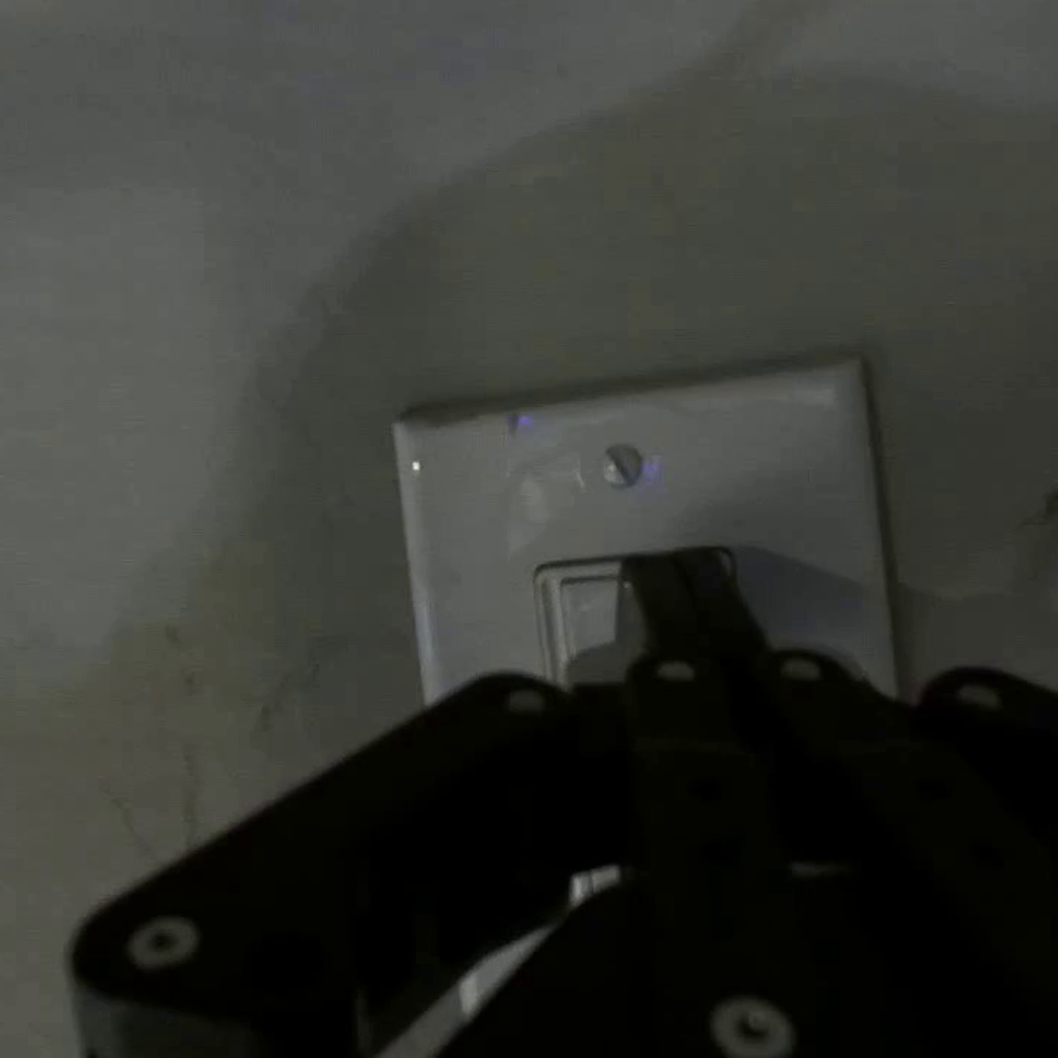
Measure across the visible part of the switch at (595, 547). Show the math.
Actual size ≈ 8.1 cm
Edges: (408, 565), (885, 521)
Size in the image = √((885 - 408)² + (565 - 521)²) = 479 px
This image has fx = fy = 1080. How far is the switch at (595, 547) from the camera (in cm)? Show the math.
Distance from the camera = focal length × actual size / size in the image = 1080 × 8.1 / 479 = 18.3 cm
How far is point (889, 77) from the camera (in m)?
0.176
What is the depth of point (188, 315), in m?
0.208
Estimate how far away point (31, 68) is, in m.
0.215
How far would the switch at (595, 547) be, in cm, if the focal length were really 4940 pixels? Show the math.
Distance from the camera = focal length × actual size / size in the image = 4940 × 8.1 / 479 = 83.5 cm
